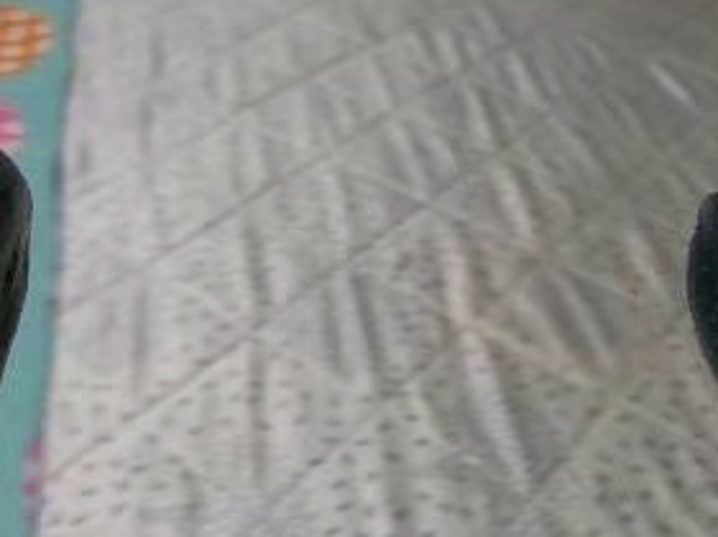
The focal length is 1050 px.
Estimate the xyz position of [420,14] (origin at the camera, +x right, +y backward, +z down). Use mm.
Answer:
(61, -1001, -247)

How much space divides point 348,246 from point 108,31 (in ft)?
1.18

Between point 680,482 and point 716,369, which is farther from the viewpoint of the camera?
point 680,482

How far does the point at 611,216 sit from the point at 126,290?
1.140 feet

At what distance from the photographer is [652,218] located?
2.499 ft

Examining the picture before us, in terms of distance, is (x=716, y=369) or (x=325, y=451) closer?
(x=716, y=369)

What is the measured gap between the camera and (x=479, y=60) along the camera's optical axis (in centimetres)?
93.2

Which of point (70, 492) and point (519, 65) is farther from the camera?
point (519, 65)

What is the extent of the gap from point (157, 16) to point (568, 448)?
571 mm

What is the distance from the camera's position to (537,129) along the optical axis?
2.774ft

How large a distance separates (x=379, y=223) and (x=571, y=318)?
143mm

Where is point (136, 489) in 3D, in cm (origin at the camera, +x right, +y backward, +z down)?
(-11.0, -52.9, 10.9)

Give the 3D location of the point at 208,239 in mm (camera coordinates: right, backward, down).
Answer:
(-99, -690, -20)

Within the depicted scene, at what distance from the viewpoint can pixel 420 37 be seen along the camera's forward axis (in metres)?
0.96

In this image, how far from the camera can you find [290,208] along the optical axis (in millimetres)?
728

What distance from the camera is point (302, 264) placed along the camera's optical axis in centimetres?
68.1

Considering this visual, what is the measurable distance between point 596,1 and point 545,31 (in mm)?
109

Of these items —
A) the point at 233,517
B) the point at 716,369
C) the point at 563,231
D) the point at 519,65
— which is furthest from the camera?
the point at 519,65

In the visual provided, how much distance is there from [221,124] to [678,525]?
1.445ft

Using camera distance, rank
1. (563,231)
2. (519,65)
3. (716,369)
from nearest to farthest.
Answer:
(716,369) < (563,231) < (519,65)

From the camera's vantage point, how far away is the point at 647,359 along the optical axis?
64.4 centimetres

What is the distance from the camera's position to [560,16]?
1029mm

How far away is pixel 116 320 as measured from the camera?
622mm
